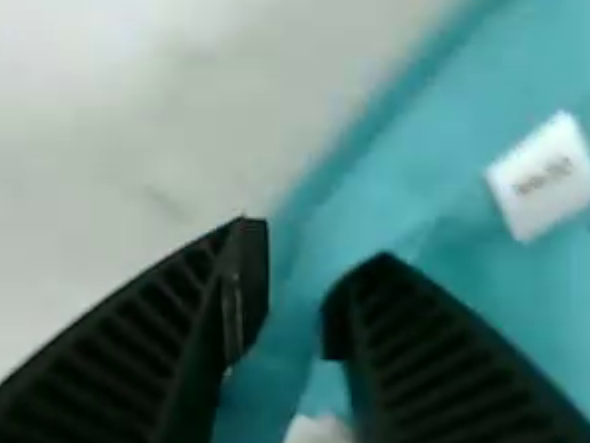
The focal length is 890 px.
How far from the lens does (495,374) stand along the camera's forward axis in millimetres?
100

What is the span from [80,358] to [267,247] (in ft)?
0.128

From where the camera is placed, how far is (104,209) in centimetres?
18.4

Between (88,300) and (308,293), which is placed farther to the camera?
(88,300)

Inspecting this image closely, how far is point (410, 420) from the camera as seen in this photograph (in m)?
0.096

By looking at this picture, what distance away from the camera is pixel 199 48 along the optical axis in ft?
0.550

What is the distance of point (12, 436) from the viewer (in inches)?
3.61

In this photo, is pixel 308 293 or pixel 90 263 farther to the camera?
pixel 90 263

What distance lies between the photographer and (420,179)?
0.133m

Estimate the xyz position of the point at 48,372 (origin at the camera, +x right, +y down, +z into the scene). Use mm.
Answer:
(-27, 16, 100)

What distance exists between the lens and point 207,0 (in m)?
0.164

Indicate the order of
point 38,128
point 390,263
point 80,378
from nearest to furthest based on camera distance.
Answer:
point 80,378
point 390,263
point 38,128

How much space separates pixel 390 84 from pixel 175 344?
0.244 feet

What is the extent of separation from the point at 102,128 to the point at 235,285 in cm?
6.8

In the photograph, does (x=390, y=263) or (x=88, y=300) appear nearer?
(x=390, y=263)

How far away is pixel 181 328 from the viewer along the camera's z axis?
11.2 cm

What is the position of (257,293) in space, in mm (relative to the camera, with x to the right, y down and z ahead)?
(-5, 10, 130)

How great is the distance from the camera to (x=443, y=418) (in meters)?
0.095

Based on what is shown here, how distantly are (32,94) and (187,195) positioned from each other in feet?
0.120

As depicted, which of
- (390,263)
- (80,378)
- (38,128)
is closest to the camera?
(80,378)

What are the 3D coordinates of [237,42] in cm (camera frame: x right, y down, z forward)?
(-1.1, -3.3, 16.6)

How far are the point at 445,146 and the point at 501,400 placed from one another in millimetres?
47
